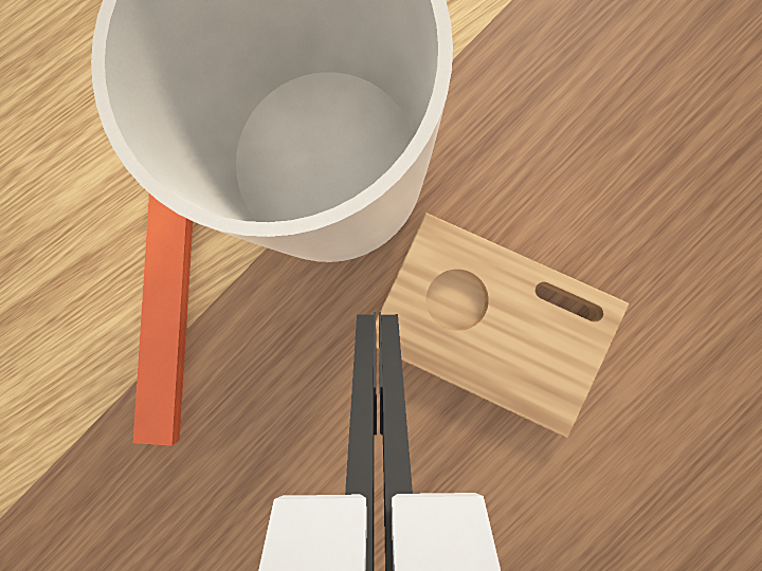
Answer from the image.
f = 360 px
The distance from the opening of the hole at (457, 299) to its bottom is 0.6 centimetres.
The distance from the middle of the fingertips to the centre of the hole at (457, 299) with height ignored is 3.4 centimetres.
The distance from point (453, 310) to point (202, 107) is 13.2 centimetres.
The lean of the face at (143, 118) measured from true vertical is 0°.
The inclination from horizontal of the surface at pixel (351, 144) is 0°.
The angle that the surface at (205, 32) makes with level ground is 90°.
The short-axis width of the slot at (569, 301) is 0.8 centimetres.
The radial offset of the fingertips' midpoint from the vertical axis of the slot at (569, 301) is 8.2 centimetres.
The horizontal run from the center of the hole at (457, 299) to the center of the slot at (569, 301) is 4.8 centimetres.
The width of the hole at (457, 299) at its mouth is 2.7 centimetres.
